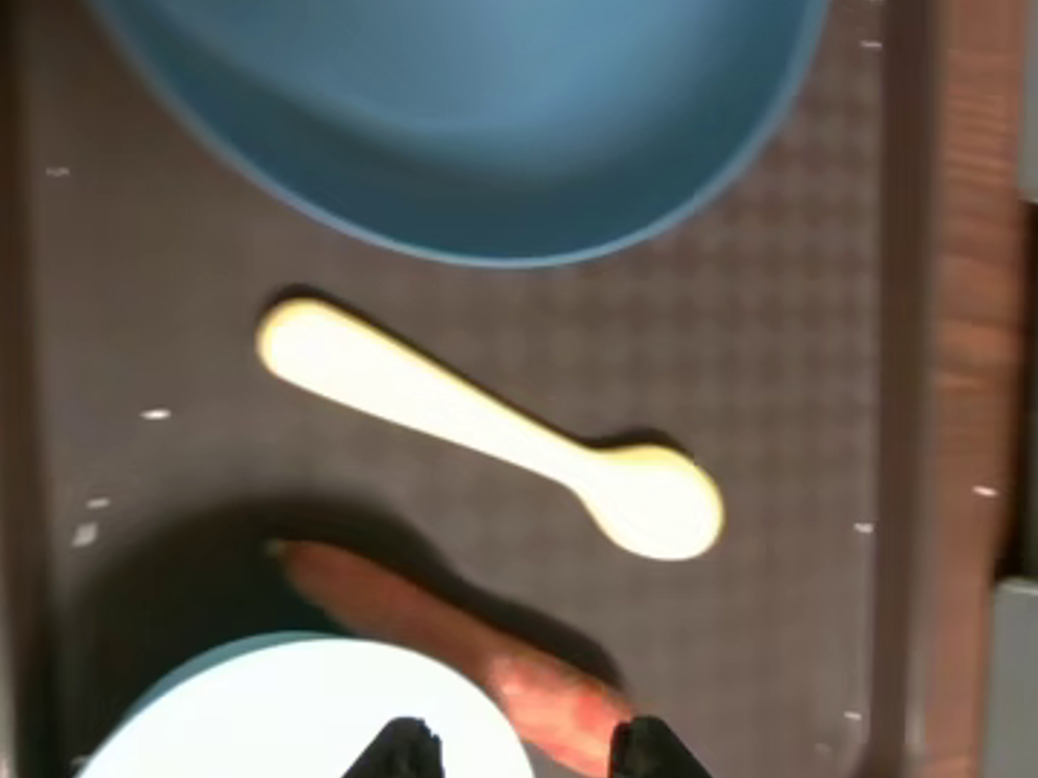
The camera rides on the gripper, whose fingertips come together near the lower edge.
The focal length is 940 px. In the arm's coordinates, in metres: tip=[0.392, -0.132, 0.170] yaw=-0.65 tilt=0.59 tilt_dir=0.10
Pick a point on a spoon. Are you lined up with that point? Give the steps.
Spoon: at (646, 493)
Spot straight below the gripper: (225, 518)
Gap right in the image ≈ 0.126 m
Gap up in the image ≈ 0.003 m
Image right, in the arm's axes = (cos(yaw), sin(yaw)) = (cos(-0.65), sin(-0.65)) = (0.796, -0.605)
Image up, in the arm's axes = (-sin(yaw), cos(yaw)) = (0.605, 0.796)
Move = gap right × image right + gap up × image up = 0.126 × (0.796, -0.605) + 0.003 × (0.605, 0.796) = (0.102, -0.074) m
Target = tip + move = (0.392, -0.132) + (0.102, -0.074) = (0.494, -0.206) m
Distance to move = √(0.102² + (-0.074)²) = 0.126 m
Lined up (within 0.02 m)? 0.126 ≥ 0.02, so no
